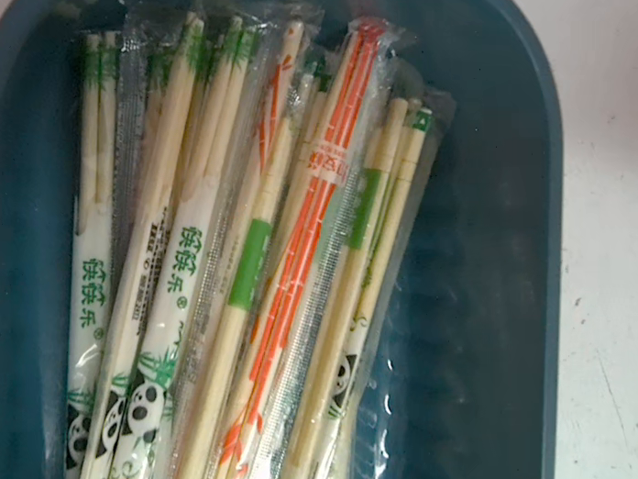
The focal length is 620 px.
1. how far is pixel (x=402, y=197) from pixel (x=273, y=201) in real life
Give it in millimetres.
48
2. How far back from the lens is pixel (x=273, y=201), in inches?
8.1
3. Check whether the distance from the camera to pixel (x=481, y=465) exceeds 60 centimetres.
Nope
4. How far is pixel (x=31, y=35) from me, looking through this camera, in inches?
4.7
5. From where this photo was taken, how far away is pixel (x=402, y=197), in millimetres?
224
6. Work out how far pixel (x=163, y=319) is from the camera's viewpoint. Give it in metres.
0.189
